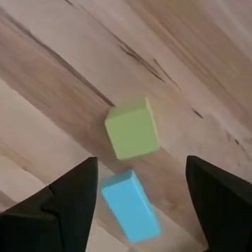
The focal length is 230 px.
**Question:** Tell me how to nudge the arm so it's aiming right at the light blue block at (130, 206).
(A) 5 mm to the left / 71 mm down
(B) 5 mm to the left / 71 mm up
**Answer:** A

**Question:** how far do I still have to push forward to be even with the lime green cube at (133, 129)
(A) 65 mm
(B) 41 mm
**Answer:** B

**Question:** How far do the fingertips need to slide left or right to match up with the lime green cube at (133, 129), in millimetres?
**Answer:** 4 mm to the left

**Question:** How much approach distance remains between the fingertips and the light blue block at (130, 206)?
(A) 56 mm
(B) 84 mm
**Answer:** A

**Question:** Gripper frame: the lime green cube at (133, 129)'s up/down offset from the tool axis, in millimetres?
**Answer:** 3 mm up

